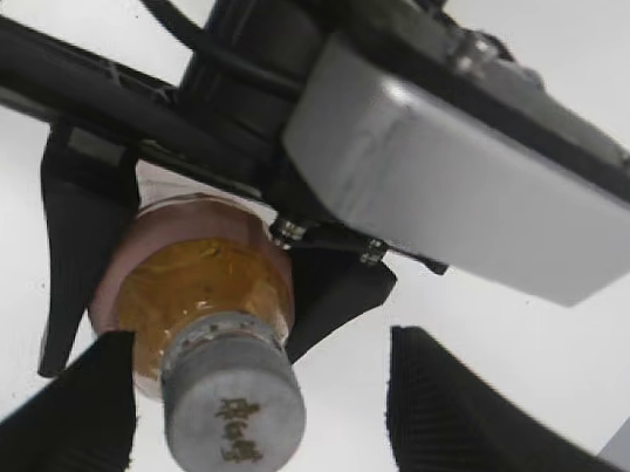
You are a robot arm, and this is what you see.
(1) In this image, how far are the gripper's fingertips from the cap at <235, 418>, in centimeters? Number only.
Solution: 1.1
